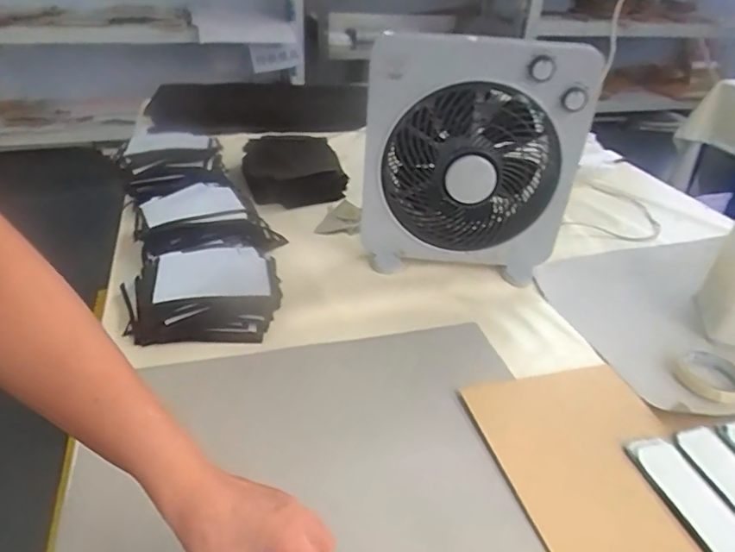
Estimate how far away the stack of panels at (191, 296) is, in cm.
76.7
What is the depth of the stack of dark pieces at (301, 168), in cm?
112.2
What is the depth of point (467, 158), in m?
0.76
